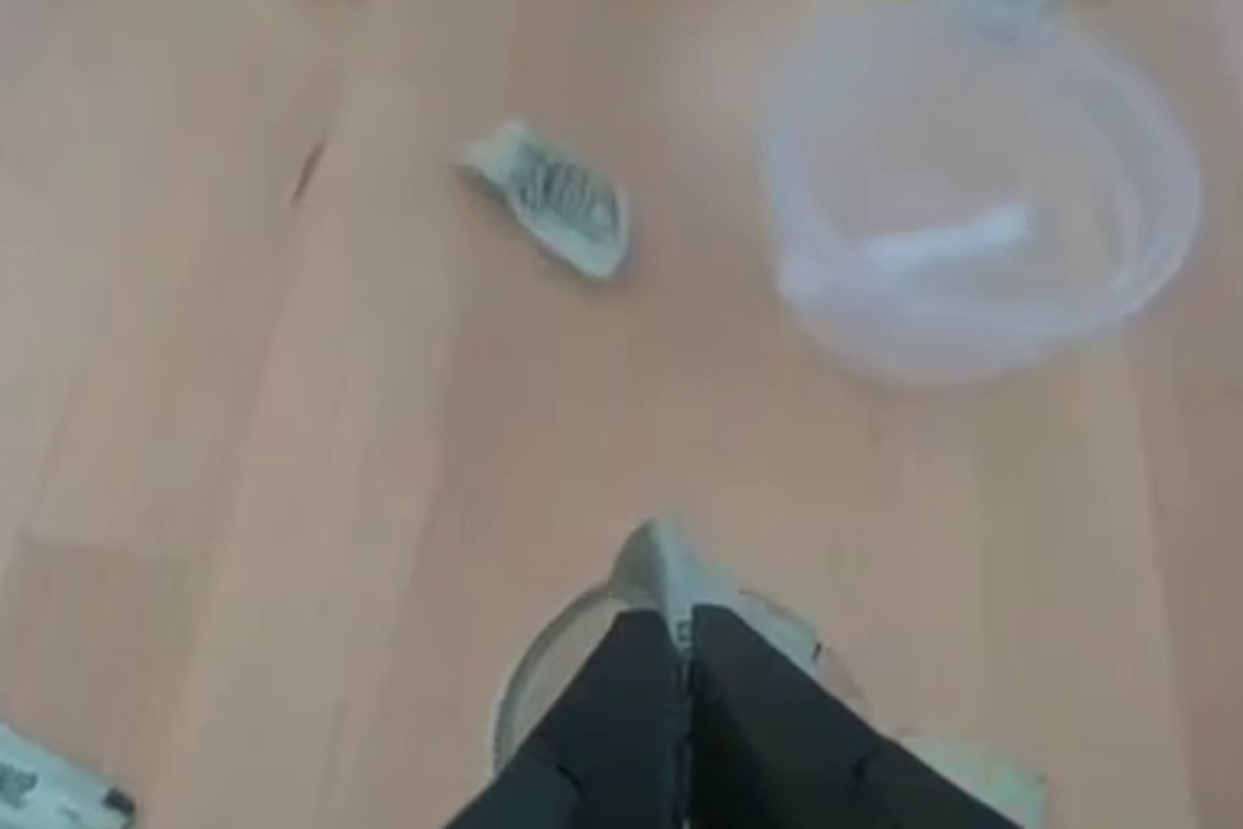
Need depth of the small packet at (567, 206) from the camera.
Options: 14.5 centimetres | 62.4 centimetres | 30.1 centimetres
30.1 centimetres

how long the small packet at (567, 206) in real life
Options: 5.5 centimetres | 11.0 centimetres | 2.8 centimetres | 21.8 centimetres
5.5 centimetres

